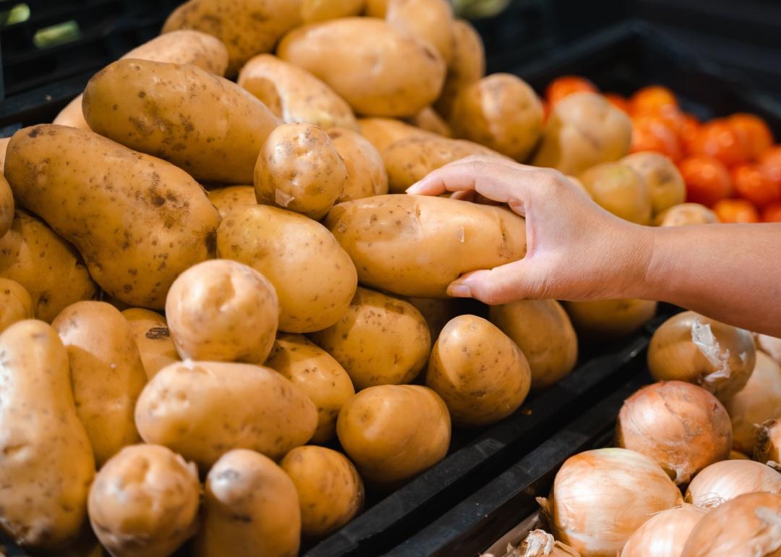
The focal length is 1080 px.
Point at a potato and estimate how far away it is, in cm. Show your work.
Pixel: (113, 209)
Edges: (11, 139), (196, 262)
Apparent size = √((196 − 11)² + (262 − 139)²) = 222 px
Actual size ≈ 13.0 cm
Depth = focal length × actual size ÷ apparent size = 1080 × 13.0 ÷ 222 = 63.2 cm
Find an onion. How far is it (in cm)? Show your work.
Pixel: (675, 427)
Edges: (620, 411), (731, 443)
Apparent size = √((731 − 620)² + (443 − 411)²) = 116 px
Actual size ≈ 7.3 cm
Depth = focal length × actual size ÷ apparent size = 1080 × 7.3 ÷ 116 = 68.0 cm
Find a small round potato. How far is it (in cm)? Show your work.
Pixel: (378, 341)
Edges: (314, 333), (429, 347)
Apparent size = √((429 − 314)² + (347 − 333)²) = 116 px
Actual size ≈ 7.3 cm
Depth = focal length × actual size ÷ apparent size = 1080 × 7.3 ÷ 116 = 68.0 cm
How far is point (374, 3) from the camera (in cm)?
90.4
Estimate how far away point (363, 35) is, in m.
0.840
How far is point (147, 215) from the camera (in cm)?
63.2
